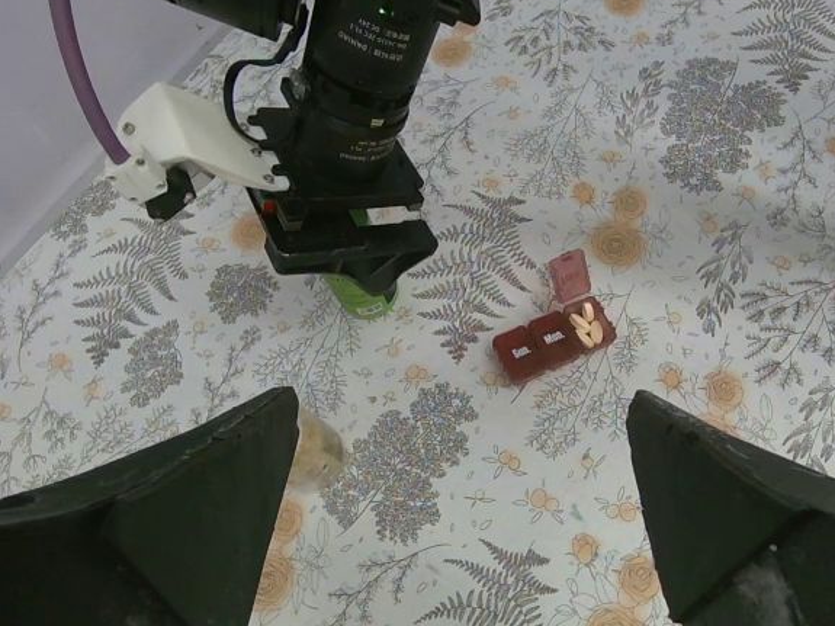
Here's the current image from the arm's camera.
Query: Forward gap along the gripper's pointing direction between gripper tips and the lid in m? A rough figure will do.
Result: About 0.22 m, forward only.
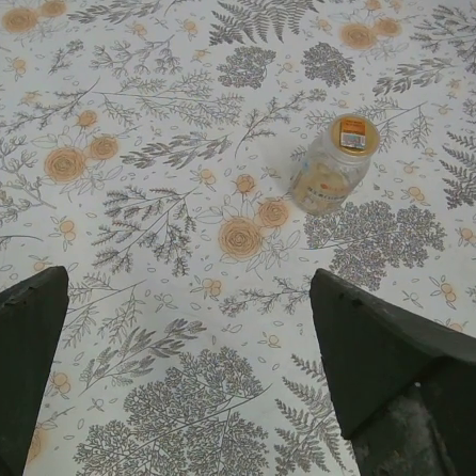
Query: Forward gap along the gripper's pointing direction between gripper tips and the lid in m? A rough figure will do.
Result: About 0.17 m, forward only.
